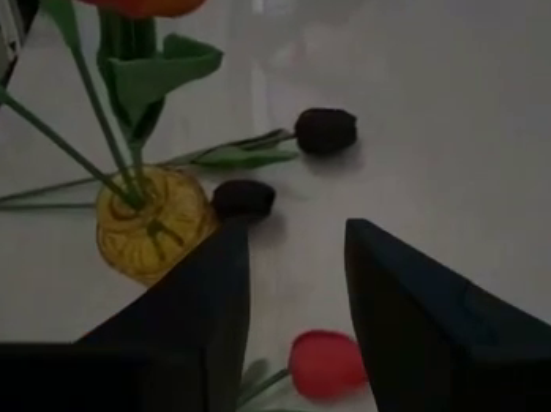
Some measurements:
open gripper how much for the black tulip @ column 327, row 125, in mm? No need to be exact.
The black tulip @ column 327, row 125 is approximately 45 millimetres in width.

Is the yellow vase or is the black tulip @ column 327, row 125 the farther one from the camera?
Checking the yellow vase against the black tulip @ column 327, row 125, the farther from the camera turns out to be the black tulip.

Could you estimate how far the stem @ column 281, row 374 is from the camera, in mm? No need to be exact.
The camera is separated from the stem @ column 281, row 374 by 299 millimetres.

